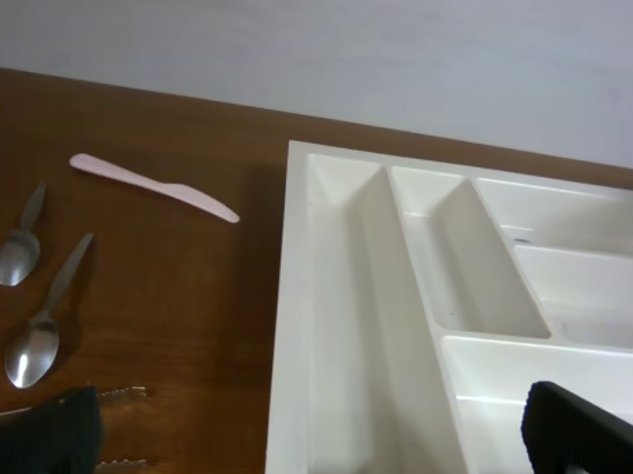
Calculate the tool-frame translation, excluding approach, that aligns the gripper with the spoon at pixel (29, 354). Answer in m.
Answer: Go 0.161 m left and 0.092 m down.
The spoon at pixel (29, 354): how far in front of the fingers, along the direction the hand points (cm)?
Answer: 12.8 cm.
